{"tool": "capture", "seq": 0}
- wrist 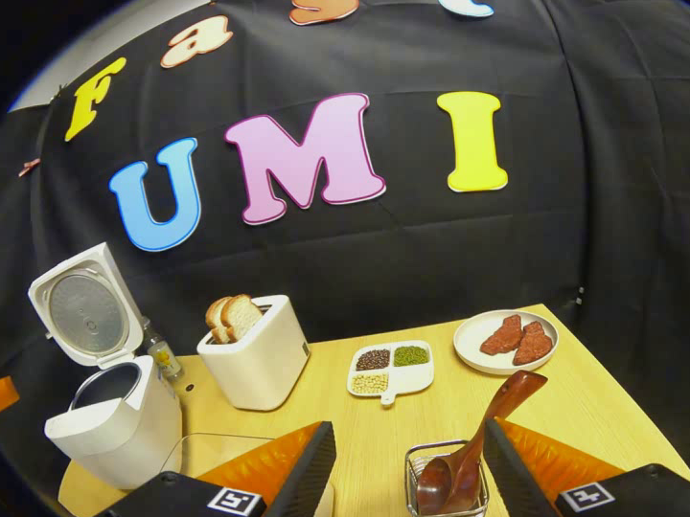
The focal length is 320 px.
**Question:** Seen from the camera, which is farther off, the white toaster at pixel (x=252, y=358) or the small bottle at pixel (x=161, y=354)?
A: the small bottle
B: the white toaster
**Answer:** A

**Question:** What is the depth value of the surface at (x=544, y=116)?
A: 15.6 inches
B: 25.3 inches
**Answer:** B

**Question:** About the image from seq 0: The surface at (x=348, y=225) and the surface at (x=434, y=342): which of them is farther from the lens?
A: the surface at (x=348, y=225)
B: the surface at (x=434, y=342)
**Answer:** A

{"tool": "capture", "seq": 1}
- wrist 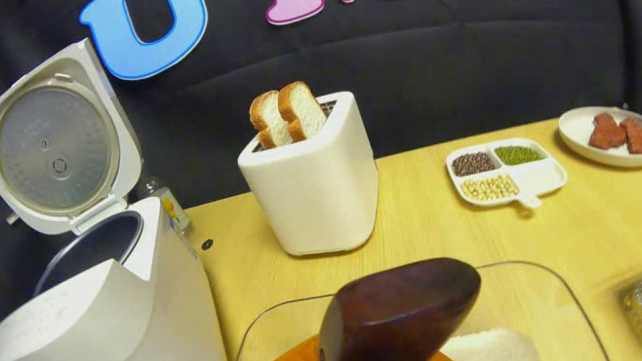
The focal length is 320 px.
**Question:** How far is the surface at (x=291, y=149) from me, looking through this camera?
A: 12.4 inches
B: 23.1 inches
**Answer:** A

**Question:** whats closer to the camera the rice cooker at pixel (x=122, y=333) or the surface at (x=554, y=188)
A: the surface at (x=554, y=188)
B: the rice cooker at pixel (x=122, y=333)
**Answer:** B

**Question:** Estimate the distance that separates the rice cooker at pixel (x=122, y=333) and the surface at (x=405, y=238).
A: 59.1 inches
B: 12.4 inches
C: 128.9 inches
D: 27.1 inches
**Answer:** B

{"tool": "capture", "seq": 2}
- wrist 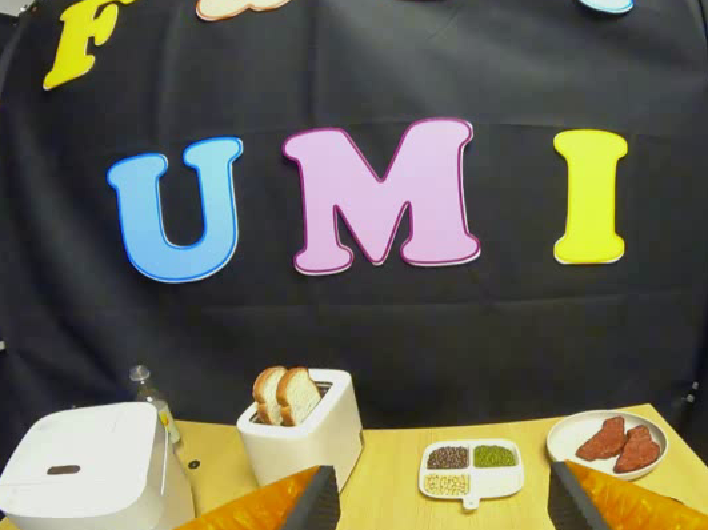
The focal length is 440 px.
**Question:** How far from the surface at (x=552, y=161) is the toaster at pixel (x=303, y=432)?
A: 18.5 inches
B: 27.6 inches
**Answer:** B

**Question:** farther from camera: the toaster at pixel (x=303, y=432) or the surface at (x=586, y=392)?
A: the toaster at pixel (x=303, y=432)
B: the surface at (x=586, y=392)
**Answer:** B

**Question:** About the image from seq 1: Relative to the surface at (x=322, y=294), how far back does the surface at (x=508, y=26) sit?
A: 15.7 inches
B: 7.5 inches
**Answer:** B

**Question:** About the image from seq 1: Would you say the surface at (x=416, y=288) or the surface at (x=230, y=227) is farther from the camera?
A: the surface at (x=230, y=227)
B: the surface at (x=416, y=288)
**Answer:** A

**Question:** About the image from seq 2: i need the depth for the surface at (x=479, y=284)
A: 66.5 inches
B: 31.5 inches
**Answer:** B

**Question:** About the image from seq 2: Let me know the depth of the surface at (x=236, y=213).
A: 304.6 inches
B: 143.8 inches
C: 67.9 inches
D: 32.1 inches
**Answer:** D

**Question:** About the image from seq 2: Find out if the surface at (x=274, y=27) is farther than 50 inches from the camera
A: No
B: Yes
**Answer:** A

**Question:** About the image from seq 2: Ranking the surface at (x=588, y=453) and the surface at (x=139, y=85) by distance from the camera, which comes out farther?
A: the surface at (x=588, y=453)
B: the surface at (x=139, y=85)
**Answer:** B

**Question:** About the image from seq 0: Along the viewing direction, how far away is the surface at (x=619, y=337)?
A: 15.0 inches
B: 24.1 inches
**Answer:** B

